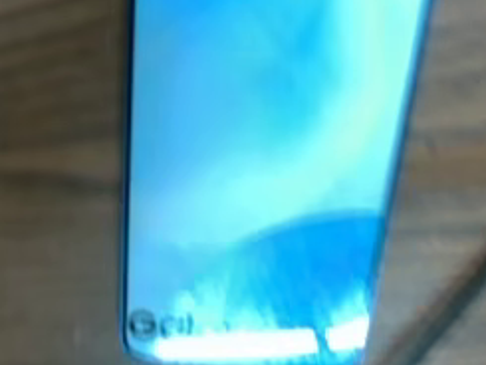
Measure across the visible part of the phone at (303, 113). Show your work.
Physical span ≈ 7.4 cm
Endpoints: (127, 108), (405, 117)
Span in pixels = √((405 - 127)² + (117 - 108)²) = 278 px
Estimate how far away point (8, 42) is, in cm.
17.1
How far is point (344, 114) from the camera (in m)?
0.17
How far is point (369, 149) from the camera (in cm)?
17.5
